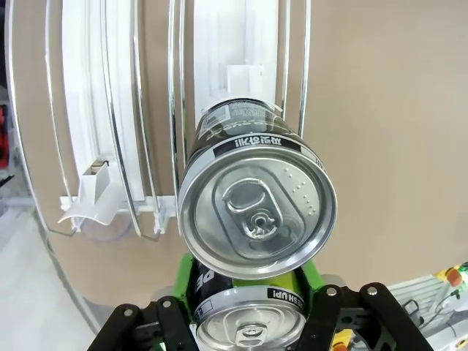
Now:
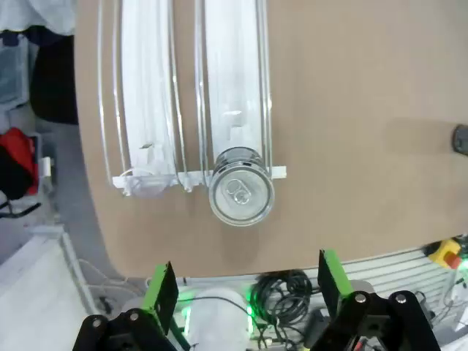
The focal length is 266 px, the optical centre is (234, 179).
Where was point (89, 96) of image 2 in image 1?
[21, 86]
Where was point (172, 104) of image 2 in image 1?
[135, 100]
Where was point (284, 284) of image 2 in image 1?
hidden
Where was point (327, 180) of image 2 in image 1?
[349, 212]
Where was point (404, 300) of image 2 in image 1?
on the gripper
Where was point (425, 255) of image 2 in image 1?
hidden
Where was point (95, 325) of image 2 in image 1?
on the gripper
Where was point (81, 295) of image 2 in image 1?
[58, 269]
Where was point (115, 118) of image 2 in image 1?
[54, 119]
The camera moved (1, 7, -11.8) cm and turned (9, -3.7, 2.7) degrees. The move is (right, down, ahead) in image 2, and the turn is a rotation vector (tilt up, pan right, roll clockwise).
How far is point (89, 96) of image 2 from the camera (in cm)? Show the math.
Same point in image 1: (21, 86)
Lens distortion: too large to triangulate
Depth ~ 32.7 cm
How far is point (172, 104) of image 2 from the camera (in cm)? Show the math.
Same point in image 1: (135, 100)
Lens distortion: too large to triangulate
Depth ~ 33.2 cm
